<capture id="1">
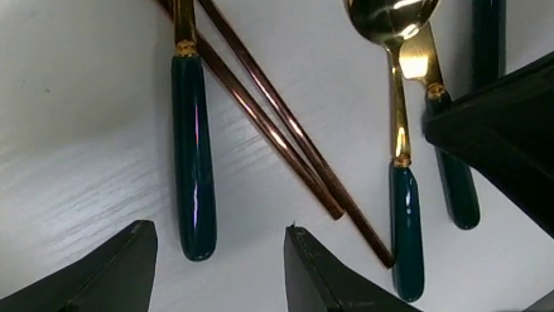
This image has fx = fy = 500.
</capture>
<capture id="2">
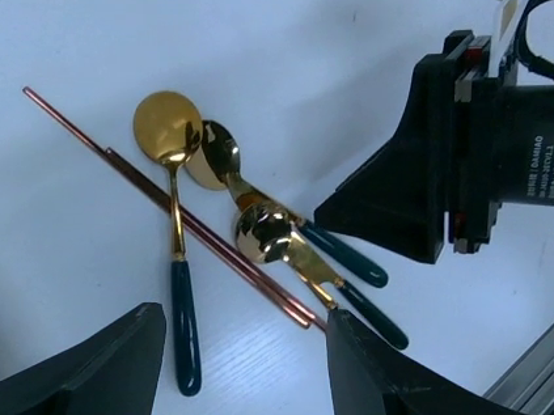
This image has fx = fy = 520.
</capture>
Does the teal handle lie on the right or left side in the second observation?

Right

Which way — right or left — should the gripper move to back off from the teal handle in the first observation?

Right

